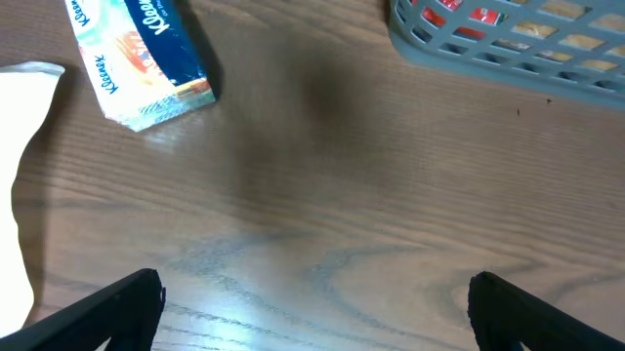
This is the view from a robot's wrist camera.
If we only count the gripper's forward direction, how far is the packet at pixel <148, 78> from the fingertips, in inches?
6.2 inches.
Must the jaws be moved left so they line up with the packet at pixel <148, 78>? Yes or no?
Yes.
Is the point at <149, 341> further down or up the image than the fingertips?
Down.
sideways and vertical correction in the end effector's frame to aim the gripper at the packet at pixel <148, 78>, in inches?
Left: 4.6 inches and up: 1.4 inches.
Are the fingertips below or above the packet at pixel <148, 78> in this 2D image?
Below.
